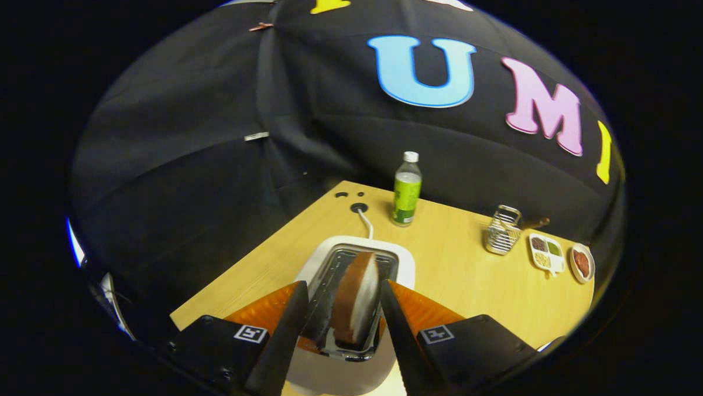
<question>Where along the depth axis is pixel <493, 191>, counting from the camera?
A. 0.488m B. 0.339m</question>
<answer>A. 0.488m</answer>
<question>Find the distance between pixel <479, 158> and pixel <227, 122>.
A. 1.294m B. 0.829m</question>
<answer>B. 0.829m</answer>
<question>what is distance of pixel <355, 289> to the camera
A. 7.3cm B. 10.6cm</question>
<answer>B. 10.6cm</answer>
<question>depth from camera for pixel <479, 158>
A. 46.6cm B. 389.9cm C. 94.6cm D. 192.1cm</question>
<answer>A. 46.6cm</answer>
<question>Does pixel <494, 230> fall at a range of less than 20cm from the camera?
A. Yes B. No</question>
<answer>B. No</answer>
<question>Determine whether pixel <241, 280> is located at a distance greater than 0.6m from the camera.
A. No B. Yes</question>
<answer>A. No</answer>
